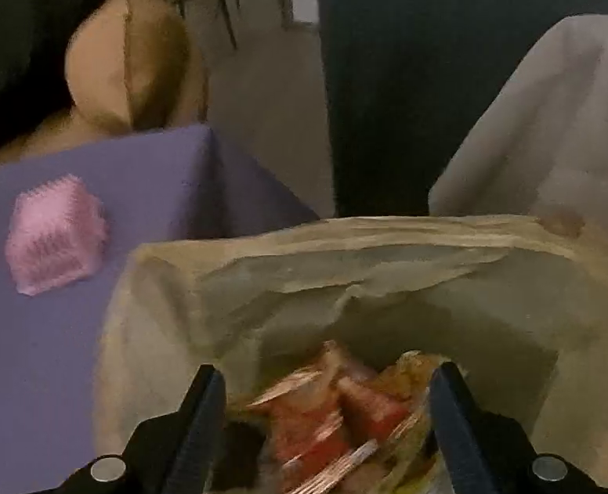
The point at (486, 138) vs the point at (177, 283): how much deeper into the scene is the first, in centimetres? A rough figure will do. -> 9 cm
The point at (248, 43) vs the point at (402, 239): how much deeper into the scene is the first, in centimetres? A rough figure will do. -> 236 cm
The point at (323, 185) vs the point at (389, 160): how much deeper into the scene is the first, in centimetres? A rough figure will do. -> 106 cm
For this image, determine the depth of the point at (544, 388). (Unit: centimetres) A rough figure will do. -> 21 cm
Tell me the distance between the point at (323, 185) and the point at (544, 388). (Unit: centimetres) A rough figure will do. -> 125 cm
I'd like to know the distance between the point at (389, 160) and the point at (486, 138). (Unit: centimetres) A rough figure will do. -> 8 cm
